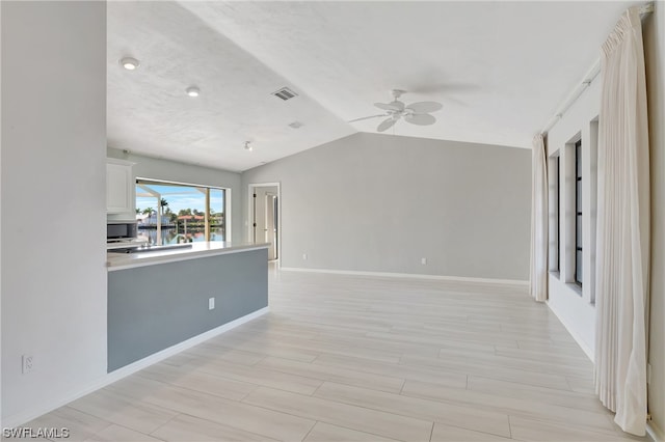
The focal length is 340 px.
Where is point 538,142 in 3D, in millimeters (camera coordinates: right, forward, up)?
(3017, 4957, 1147)

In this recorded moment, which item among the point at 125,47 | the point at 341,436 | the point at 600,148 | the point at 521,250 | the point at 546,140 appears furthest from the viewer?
the point at 521,250

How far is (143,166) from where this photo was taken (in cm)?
624

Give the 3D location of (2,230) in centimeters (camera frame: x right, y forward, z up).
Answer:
(-184, 189, -6)

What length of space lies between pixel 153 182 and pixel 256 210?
266cm

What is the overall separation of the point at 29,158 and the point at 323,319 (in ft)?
10.3

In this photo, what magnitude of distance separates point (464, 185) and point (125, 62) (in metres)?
5.70

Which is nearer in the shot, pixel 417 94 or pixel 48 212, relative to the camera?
pixel 48 212

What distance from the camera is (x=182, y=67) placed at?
378cm

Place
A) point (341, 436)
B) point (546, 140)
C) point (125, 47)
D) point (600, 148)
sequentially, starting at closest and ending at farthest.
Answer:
point (341, 436) < point (600, 148) < point (125, 47) < point (546, 140)

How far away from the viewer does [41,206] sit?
2070mm

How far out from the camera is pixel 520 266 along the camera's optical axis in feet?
20.5

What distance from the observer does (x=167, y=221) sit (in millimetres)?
8039

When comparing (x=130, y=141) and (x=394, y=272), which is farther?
(x=394, y=272)

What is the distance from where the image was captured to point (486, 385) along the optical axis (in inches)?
96.2

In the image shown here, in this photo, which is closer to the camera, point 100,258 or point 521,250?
point 100,258

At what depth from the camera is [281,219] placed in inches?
323

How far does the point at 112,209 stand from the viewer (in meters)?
5.13

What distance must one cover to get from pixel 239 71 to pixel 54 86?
2.22m

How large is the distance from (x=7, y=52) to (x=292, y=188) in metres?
6.23

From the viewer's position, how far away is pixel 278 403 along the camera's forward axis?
7.30 ft

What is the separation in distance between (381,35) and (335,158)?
4759 mm

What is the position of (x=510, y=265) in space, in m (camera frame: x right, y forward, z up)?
(3.31, 6.30, -0.82)
